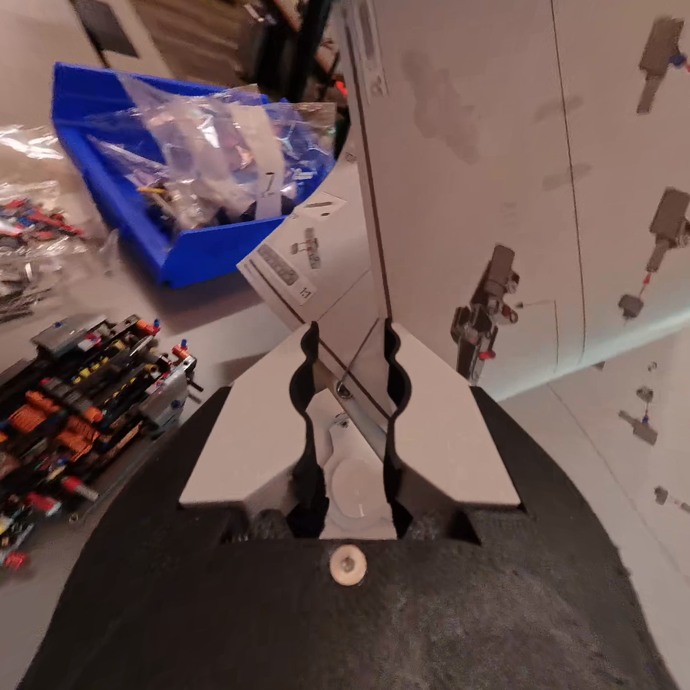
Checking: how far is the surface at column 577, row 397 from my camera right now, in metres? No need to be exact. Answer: 0.17 metres
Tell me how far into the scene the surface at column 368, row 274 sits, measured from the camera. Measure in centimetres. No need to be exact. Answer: 20 centimetres
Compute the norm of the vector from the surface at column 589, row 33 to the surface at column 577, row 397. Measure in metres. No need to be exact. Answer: 0.16 metres
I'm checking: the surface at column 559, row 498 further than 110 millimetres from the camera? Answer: nope
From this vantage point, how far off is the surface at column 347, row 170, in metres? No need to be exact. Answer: 0.27 metres
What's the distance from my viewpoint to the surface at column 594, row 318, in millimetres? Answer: 139 millimetres
